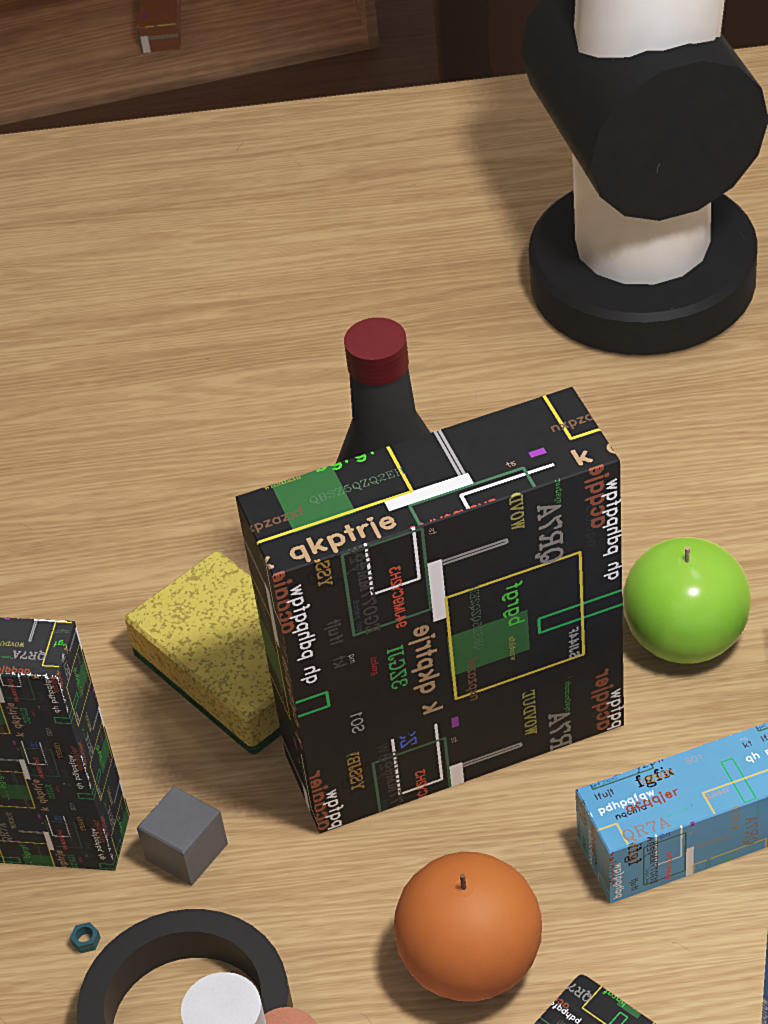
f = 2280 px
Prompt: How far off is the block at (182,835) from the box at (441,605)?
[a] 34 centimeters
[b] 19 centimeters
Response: [b]

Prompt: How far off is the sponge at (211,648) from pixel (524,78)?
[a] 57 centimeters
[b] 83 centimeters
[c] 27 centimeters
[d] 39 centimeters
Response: [a]

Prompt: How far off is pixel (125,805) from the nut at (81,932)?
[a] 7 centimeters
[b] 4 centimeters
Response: [a]

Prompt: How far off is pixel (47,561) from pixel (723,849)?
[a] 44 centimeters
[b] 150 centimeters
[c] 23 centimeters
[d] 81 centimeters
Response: [a]

